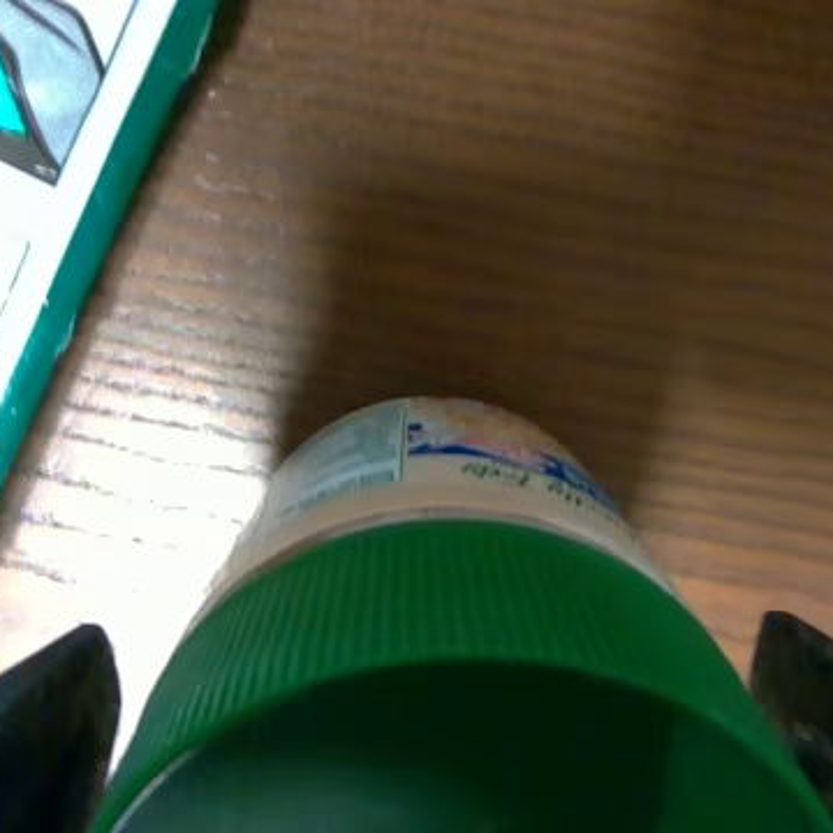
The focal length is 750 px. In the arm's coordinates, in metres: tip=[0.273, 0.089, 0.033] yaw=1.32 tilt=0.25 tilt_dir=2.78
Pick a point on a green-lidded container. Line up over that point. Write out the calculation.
Green-lidded container: at (431, 649)
Where the gripper would land: (414, 556)
Gap right in the picture ≈ 0.000 m
Gap up in the picture ≈ 0.024 m (as if seen from straight overhead; perspective puts the point's pixel below the landing spot)
Picture right, in the arm's axes = (cos(yaw), sin(yaw)) = (cos(1.32), sin(1.32)) = (0.248, 0.969)
Picture up, in the arm's axes = (-sin(yaw), cos(yaw)) = (-0.969, 0.248)
Move = gap right × picture right + gap up × picture up = 0.000 × (0.248, 0.969) + 0.024 × (-0.969, 0.248) = (-0.023, 0.006) m
Goal = tip + move = (0.273, 0.089) + (-0.023, 0.006) = (0.250, 0.095) m
Distance to move = √((-0.023)² + 0.006²) = 0.024 m
Already lined up (within 0.02 m)? 0.024 ≥ 0.02, so no
